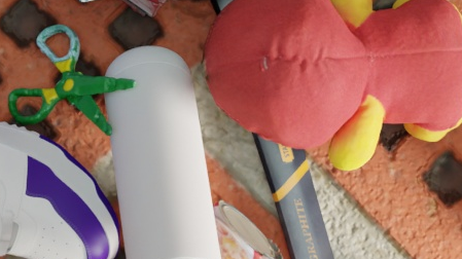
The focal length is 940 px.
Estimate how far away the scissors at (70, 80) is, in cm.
71.4
